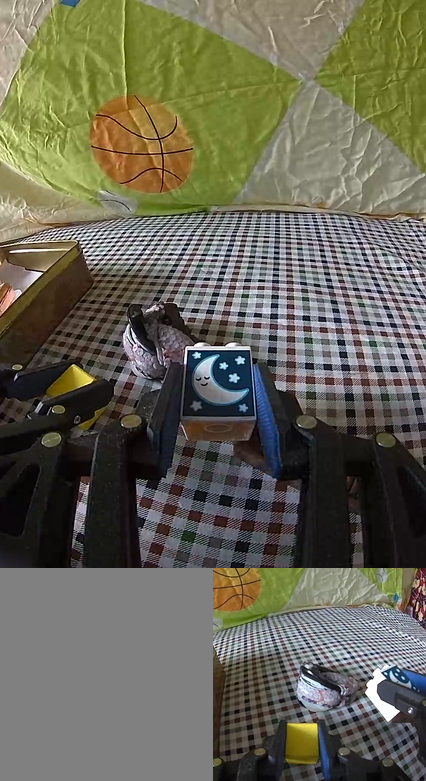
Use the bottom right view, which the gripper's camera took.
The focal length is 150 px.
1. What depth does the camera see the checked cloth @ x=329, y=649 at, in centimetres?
23.4 cm.
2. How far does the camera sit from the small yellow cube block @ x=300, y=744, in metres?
0.102 m.
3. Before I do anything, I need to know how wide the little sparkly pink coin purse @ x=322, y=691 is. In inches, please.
2.5 in.
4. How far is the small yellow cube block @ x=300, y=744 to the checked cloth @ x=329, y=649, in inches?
6.9 in.
